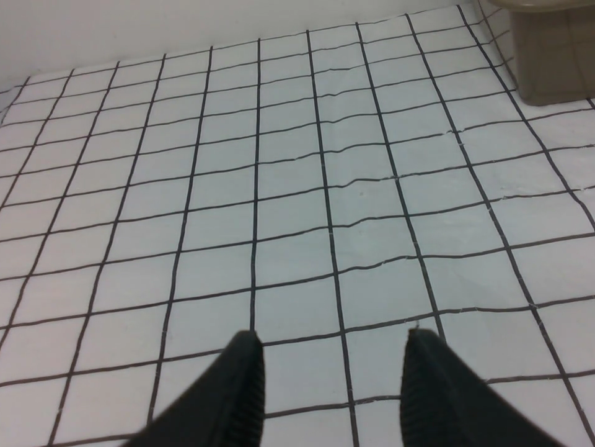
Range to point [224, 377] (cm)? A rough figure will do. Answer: About 9cm
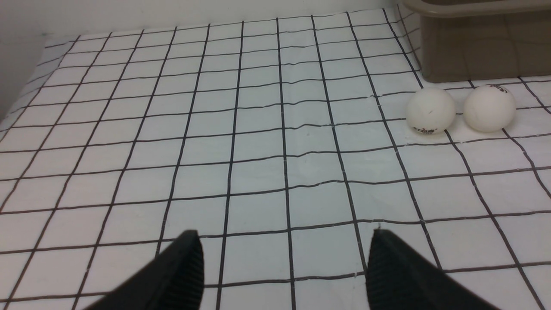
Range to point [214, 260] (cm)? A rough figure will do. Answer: About 27cm
